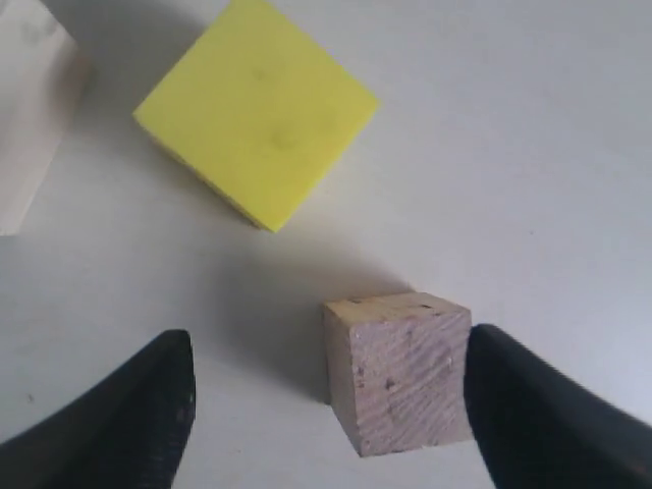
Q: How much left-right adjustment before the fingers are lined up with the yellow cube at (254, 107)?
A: Maybe 2.4 centimeters left.
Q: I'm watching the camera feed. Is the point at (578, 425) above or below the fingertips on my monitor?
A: In the image, the point at (578, 425) is below the fingertips.
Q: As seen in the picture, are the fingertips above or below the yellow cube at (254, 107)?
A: The fingertips appear below the yellow cube at (254, 107) in the picture.
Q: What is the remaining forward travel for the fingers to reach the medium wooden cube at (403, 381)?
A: Still 5.4 centimeters.
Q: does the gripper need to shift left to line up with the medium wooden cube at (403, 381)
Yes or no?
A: no
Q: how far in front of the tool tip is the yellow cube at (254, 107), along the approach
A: Something like 7.1 centimeters.
